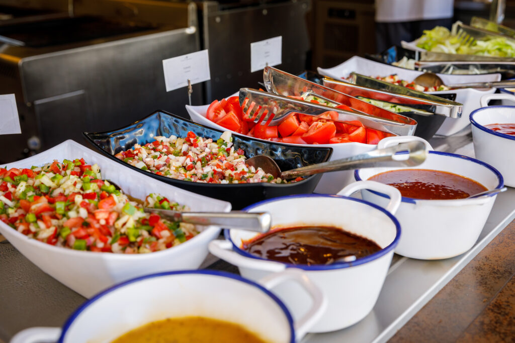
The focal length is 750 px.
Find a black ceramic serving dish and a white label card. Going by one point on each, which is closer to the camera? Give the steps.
Black ceramic serving dish: pixel (244, 143), depth ~ 110.9 cm
White label card: pixel (186, 70), depth ~ 130.9 cm
Compare the depths: 110.9 < 130.9
Closer: black ceramic serving dish
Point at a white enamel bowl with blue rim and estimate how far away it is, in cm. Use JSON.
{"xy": [334, 277], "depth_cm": 78.1}
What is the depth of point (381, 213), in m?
0.86
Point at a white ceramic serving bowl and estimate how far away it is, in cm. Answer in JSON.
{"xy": [337, 153], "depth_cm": 108.5}
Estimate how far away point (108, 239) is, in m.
0.86
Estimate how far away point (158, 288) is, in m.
0.77
